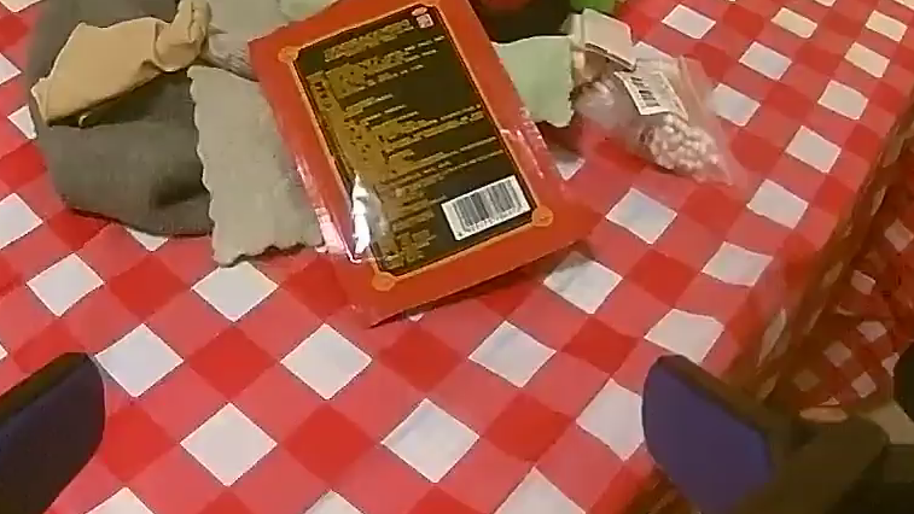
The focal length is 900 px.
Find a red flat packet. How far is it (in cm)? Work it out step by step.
Position in the image: (417, 156)
Endpoints: (307, 188), (519, 98)
Apparent span = √((519 - 307)² + (188 - 98)²) = 230 px
Real span ≈ 10.8 cm
Distance from the camera = focal length × real span / apparent span = 900 × 10.8 / 230 = 42.3 cm
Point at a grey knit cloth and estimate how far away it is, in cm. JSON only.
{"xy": [109, 132], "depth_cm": 43.3}
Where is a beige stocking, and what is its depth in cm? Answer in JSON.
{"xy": [109, 71], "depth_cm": 43.0}
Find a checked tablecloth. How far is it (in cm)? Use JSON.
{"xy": [278, 409], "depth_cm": 34.9}
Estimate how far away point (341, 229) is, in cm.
40.0
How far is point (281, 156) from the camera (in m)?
0.421
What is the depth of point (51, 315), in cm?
37.5
